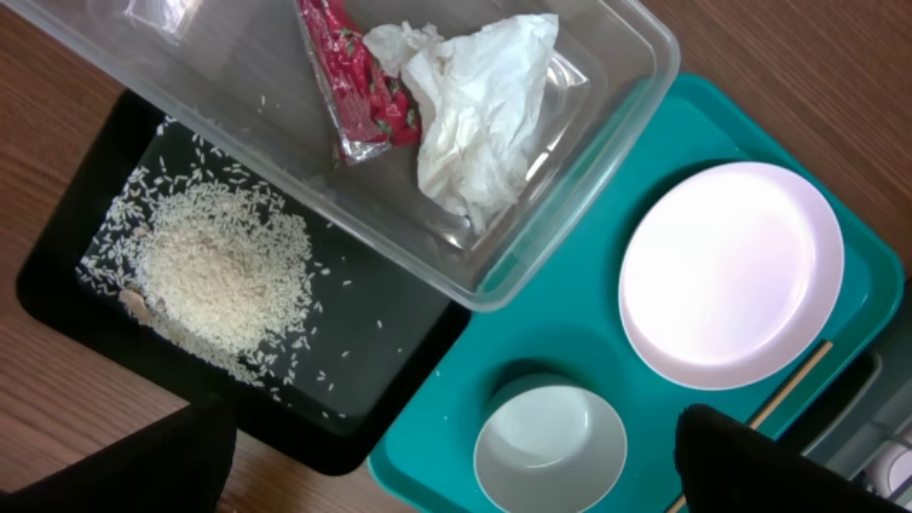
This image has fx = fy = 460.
[request] 10 centimetres of clearance, enough for the plate near <733, 265>? Return a boolean.
[reply] False
[request] Estimate the real-world distance between the plate near <733, 265> and the black tray near <328, 448>. Measure in centimetres. Round it. Spell it out.
[reply] Thirty-seven centimetres
[request] distance camera the plate near <733, 265>
Measure in centimetres. Round it. Spell it out.
[reply] Thirty-eight centimetres
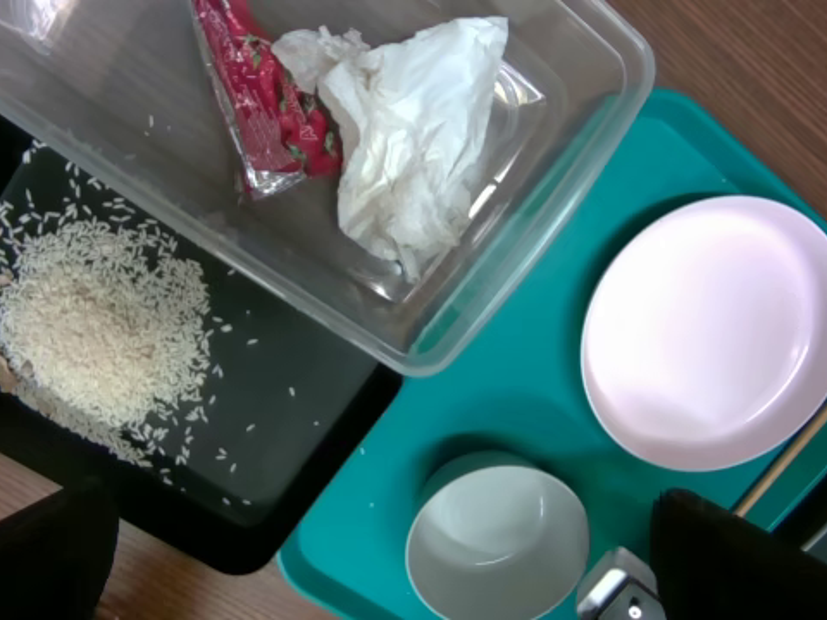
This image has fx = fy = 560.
[request] Estimate the real-world distance between the black tray near <233, 539> and the plate near <722, 307>. Measure in centimetres. Round it. Spell it out.
[reply] Thirty-seven centimetres
[request] distance camera the black tray
Measure in centimetres. Round it. Spell it out.
[reply] Thirty-nine centimetres
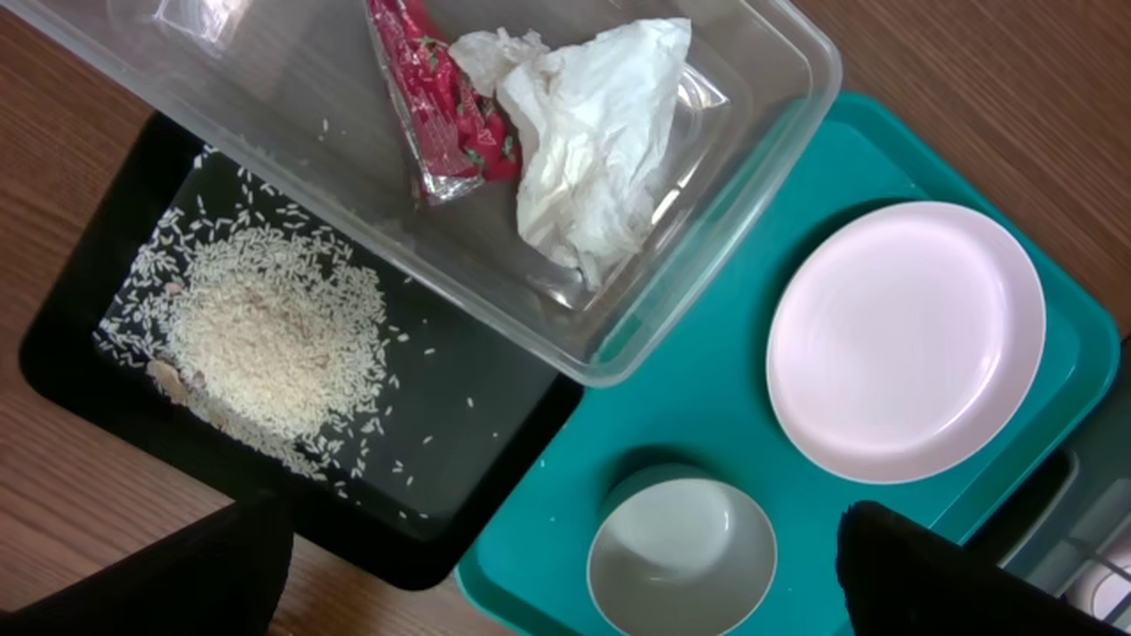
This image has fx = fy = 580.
[request] Estimate the real-world distance between the plate near <909, 318> and the bowl near <684, 545>. Measure in centimetres. Round it. Spell it out.
[reply] Twenty-two centimetres
[request] distance camera the black tray
Measure in centimetres. Round it. Spell it out.
[reply] Thirty-four centimetres
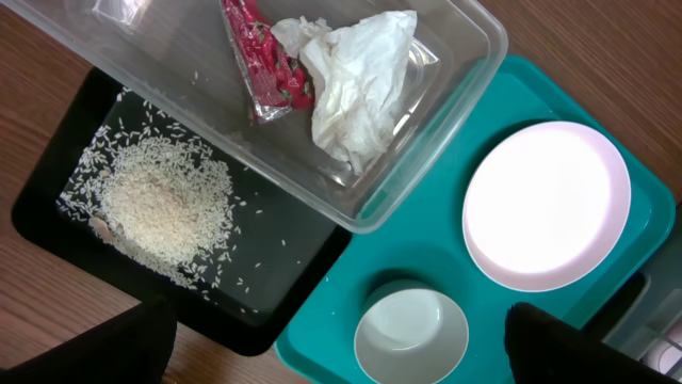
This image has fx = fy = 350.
[request] Estimate the real-world distance between the black tray near <247, 335> and the bowl near <548, 192>. Measure in centimetres. Round it. Spell it out.
[reply] Thirty-seven centimetres
[request] distance camera the black tray
Measure in centimetres. Round it. Spell it out.
[reply] Thirty-eight centimetres
